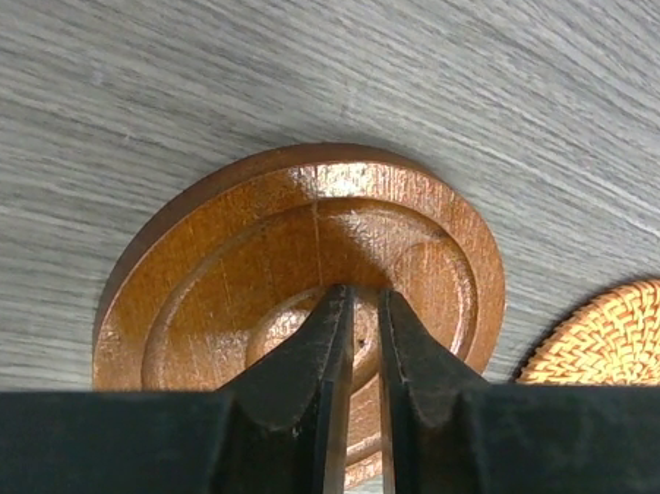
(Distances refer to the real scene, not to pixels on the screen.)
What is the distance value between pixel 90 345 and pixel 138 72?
0.065 m

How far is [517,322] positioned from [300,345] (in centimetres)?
10.6

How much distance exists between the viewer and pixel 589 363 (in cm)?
19.8

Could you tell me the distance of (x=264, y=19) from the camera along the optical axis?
0.114 m

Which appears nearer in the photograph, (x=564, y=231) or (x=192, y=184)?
(x=192, y=184)

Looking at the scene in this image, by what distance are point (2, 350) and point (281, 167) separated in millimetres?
74

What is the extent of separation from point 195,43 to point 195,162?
2.5 centimetres

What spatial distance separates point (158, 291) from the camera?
0.127 metres

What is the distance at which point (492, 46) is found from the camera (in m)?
0.133

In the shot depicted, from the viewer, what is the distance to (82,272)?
0.129m

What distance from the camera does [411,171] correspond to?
0.431 ft

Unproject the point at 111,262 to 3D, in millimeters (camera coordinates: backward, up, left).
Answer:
(-130, -3, 48)

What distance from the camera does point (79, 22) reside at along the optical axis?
0.105 metres

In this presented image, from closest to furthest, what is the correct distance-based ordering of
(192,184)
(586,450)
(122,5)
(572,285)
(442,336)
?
(586,450) → (122,5) → (192,184) → (442,336) → (572,285)

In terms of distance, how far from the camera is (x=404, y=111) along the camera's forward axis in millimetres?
134

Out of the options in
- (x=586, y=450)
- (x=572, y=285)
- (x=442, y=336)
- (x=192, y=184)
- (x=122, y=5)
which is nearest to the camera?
(x=586, y=450)

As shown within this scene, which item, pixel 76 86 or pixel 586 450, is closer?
pixel 586 450

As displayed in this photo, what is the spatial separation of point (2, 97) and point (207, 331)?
64mm

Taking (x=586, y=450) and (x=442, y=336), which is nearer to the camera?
(x=586, y=450)

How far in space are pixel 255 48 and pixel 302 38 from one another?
1.0 centimetres

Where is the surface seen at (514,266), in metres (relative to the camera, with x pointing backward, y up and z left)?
(-0.171, -0.006, -0.056)

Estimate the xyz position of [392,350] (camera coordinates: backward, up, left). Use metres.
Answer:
(-0.100, -0.018, -0.011)

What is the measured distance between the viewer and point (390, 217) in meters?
0.137
